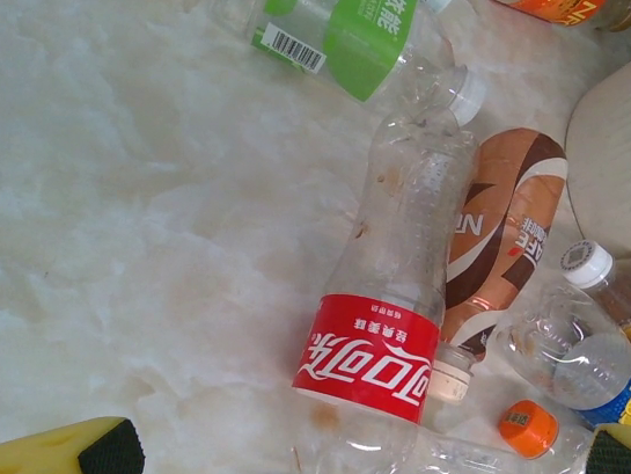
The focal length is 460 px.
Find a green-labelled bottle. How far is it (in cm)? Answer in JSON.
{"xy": [356, 30], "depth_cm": 23.2}
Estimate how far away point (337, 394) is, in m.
0.190
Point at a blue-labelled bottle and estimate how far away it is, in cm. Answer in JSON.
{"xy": [610, 384], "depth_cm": 25.8}
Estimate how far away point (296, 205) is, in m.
0.256
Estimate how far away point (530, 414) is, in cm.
27.0
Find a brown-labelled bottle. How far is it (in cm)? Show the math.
Location: (506, 227)
Edges: (449, 401), (533, 130)
Apparent size = √((533 - 449)² + (401 - 130)²) = 284 px
Physical size ≈ 16.3 cm
Depth = focal length × physical size / apparent size = 460 × 16.3 / 284 = 26.4 cm
